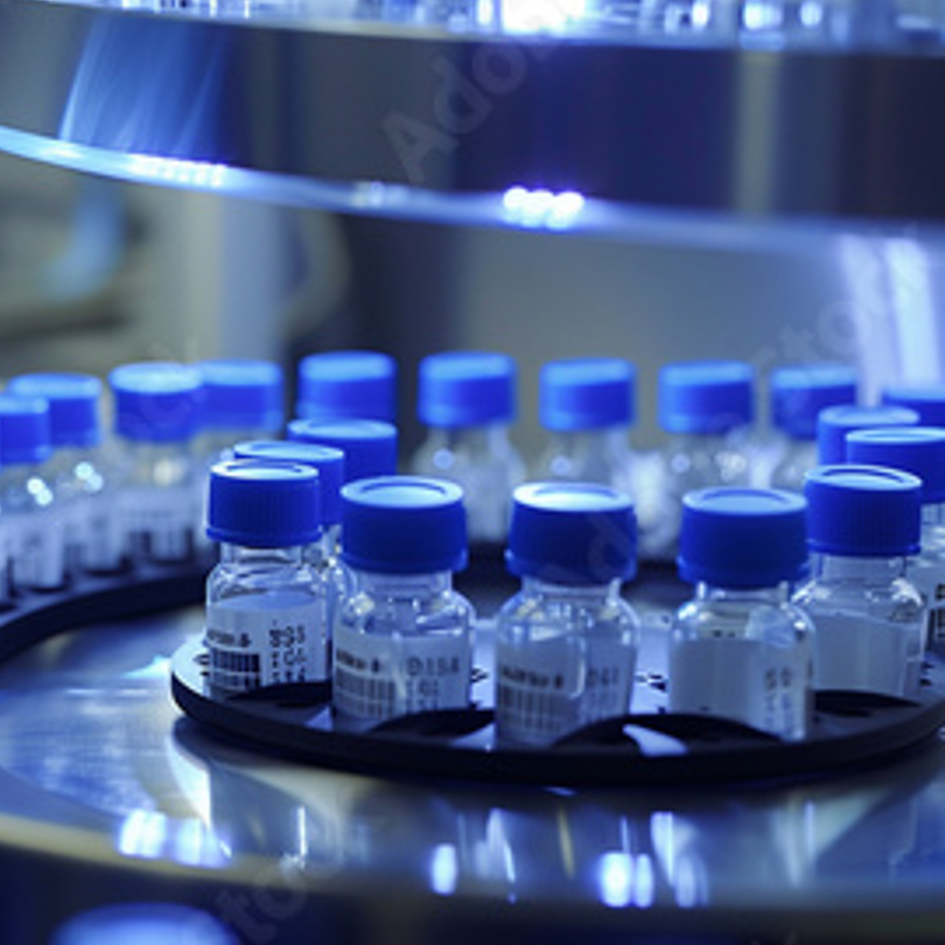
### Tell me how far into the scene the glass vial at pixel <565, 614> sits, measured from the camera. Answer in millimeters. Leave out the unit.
469

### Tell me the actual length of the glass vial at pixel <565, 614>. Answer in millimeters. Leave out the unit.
38

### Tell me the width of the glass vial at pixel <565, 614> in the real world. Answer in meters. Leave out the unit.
0.019

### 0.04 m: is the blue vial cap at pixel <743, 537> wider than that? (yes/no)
no

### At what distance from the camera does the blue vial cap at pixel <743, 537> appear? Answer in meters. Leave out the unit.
0.453

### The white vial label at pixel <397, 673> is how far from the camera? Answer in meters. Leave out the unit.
0.465

